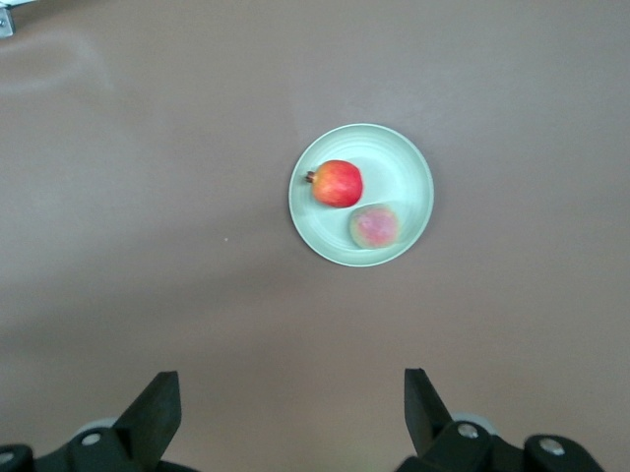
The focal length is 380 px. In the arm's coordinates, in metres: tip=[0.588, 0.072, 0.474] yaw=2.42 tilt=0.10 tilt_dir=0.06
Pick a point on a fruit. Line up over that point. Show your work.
Fruit: at (338, 182)
Spot straight below the gripper: (328, 219)
Error right in the picture ≈ 0.016 m
Error up in the picture ≈ 0.063 m
Picture right, in the arm's axes = (cos(yaw), sin(yaw)) = (cos(2.42), sin(2.42)) = (-0.751, 0.661)
Picture up, in the arm's axes = (-sin(yaw), cos(yaw)) = (-0.661, -0.751)
Move = error right × picture right + error up × picture up = 0.016 × (-0.751, 0.661) + 0.063 × (-0.661, -0.751) = (-0.054, -0.037) m
Goal = tip + move = (0.588, 0.072) + (-0.054, -0.037) = (0.534, 0.035) m
Length of the move = √((-0.054)² + (-0.037)²) = 0.065 m
Lined up already (within 0.02 m)? 0.065 ≥ 0.02, so no
